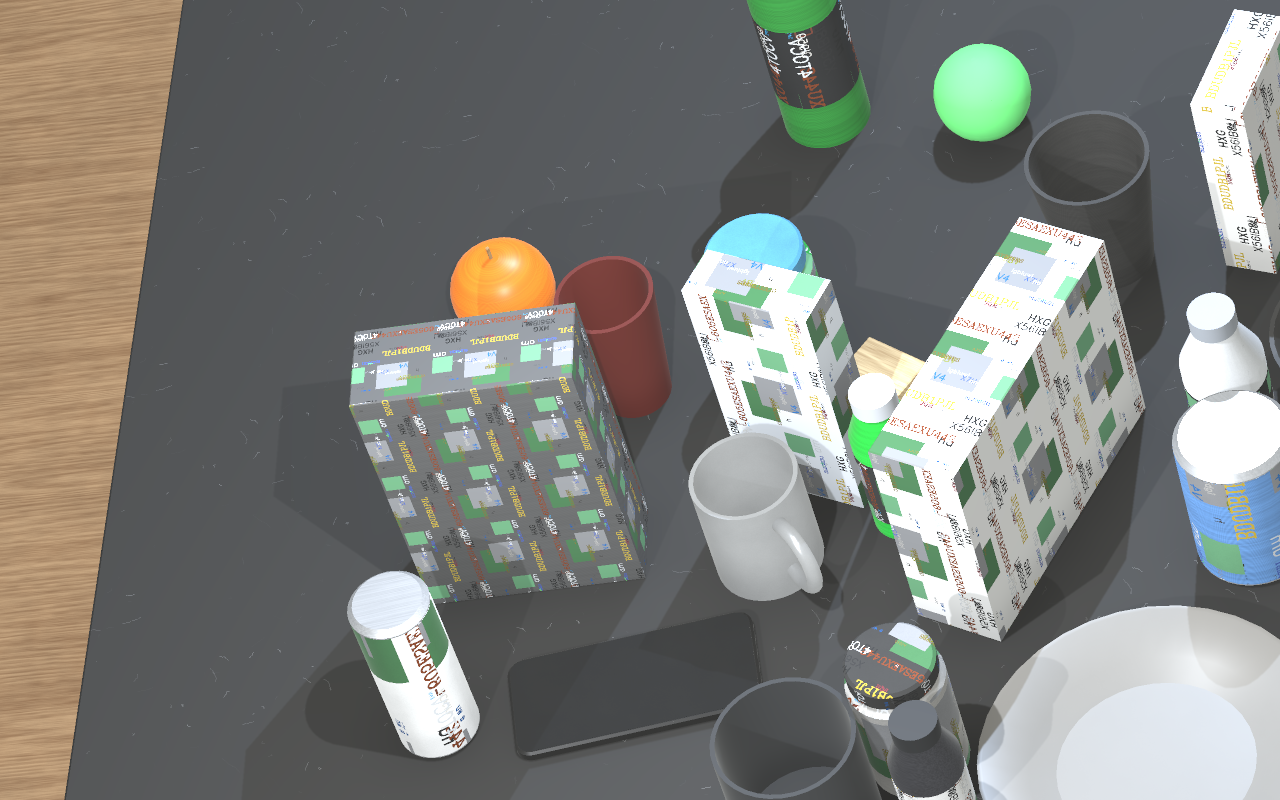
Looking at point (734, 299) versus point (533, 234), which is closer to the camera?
point (734, 299)

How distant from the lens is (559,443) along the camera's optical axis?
346.3 centimetres

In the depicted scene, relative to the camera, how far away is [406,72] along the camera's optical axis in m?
3.912

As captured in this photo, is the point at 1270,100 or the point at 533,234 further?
the point at 533,234

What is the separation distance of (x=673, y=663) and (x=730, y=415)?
0.549 ft

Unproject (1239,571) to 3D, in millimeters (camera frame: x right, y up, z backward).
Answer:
(372, -106, -3437)

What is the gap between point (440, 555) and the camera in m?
3.552

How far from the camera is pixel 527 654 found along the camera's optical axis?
3548 millimetres

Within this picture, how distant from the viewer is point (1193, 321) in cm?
340.6

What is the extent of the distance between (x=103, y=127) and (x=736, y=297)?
1.751 meters

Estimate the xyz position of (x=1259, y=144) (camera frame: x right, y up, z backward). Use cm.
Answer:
(39.5, 16.3, -353.3)

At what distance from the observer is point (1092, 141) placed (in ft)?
11.867

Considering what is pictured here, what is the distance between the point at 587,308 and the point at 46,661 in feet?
3.917

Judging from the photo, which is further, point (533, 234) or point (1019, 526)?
point (533, 234)

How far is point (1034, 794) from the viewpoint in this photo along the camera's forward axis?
337.4 centimetres

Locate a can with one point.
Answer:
(1233, 483)

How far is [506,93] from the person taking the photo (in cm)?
387.6

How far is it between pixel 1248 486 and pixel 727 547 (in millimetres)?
341

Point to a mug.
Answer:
[757,517]
